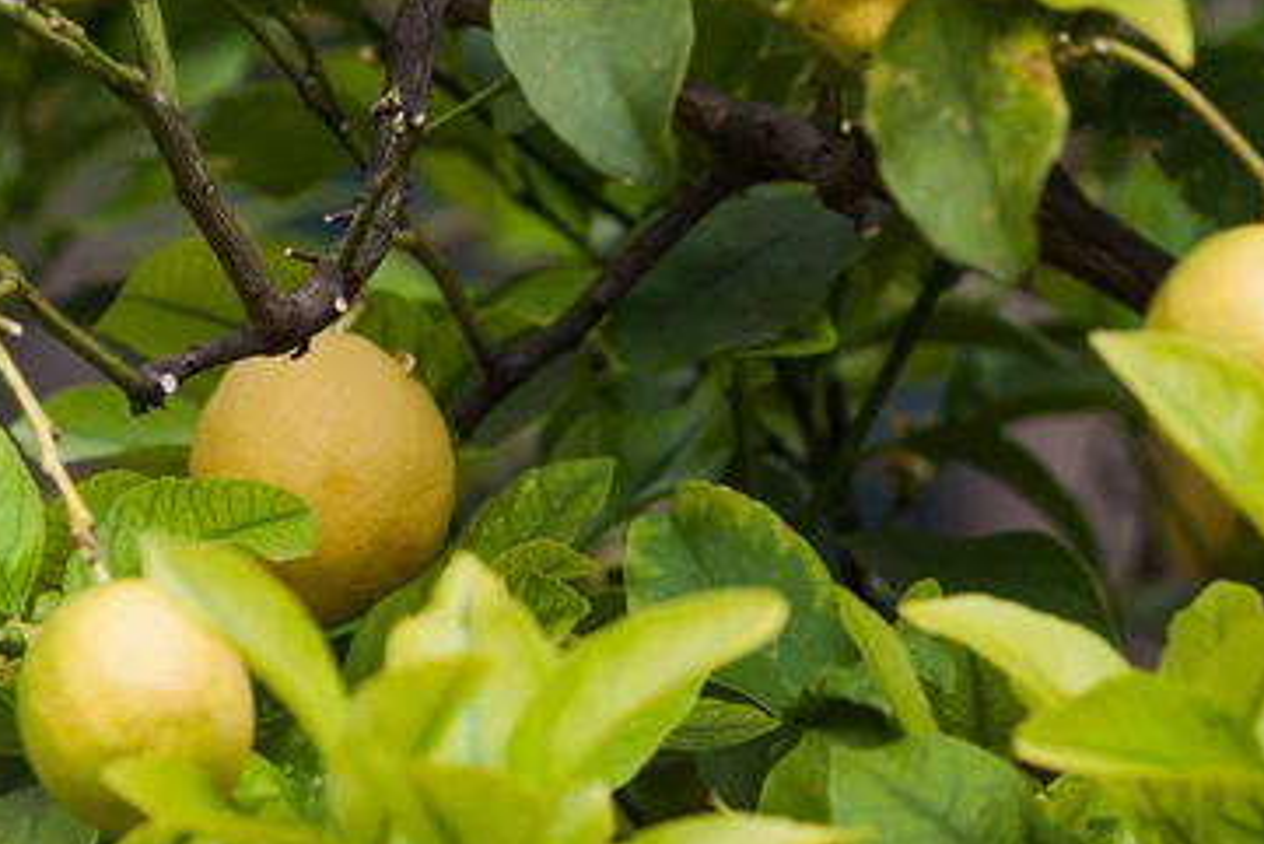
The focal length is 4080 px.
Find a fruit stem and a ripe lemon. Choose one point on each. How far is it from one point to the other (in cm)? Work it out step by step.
Fruit stem: pixel (36, 425), depth ≈ 92.1 cm
Ripe lemon: pixel (337, 464), depth ≈ 100.6 cm
Difference in the image plane ≈ 6.4 cm
Depth difference = 100.6 - 92.1 = 8.5 cm
Total distance = √(difference in the image plane² + depth difference²) = √(6.4² + 8.5²) = 10.6 cm
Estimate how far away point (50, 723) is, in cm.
87.1
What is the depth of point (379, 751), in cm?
80.6
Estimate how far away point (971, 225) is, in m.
0.877
